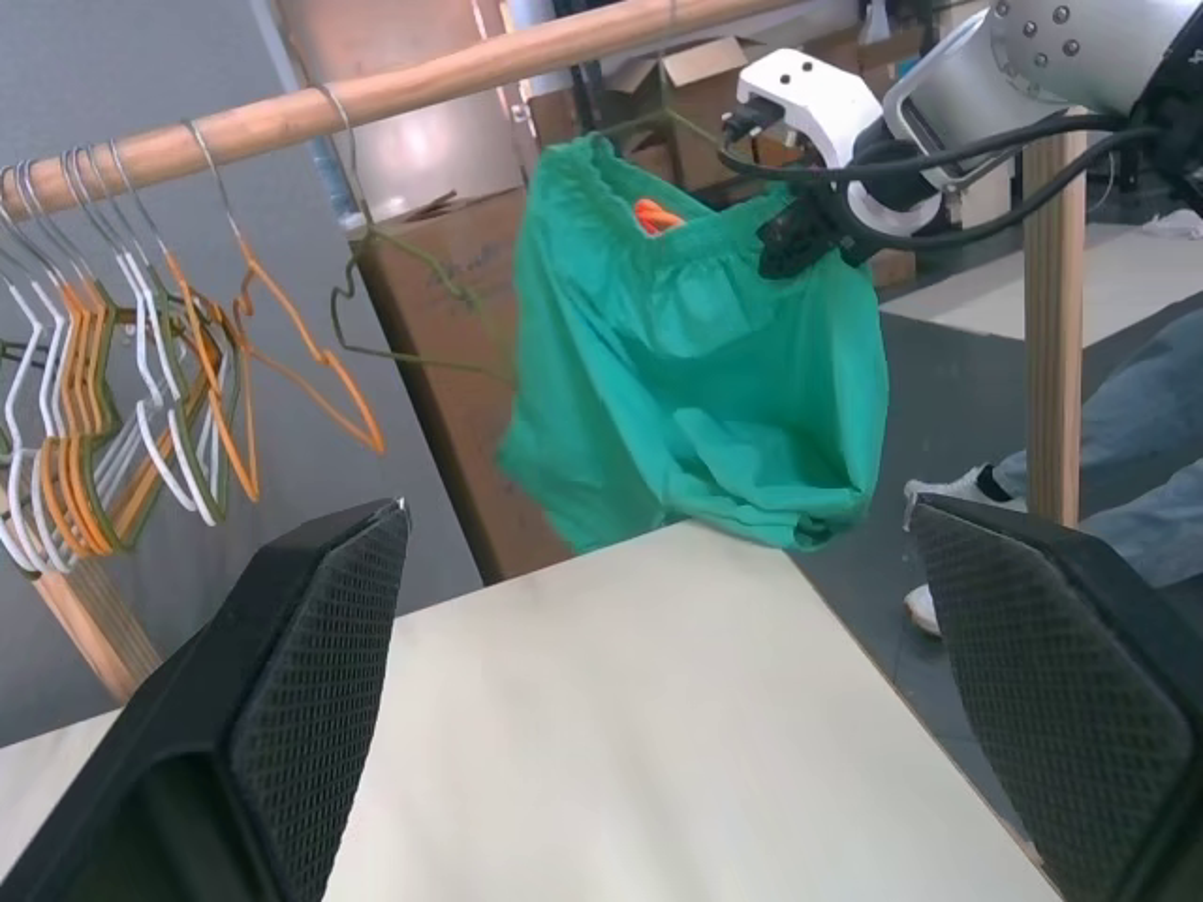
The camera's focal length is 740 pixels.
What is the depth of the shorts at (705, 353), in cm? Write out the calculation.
True size ≈ 27.7 cm
Edges: (517, 337), (888, 369)
Apparent size = sqrt((888 - 517)^2 + (369 - 337)^2) = 372 px
Distance = focal length * true size / apparent size = 740 * 27.7 / 372 = 55.1 cm
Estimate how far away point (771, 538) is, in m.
0.486
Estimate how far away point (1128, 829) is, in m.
0.064
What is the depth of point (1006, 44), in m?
0.292
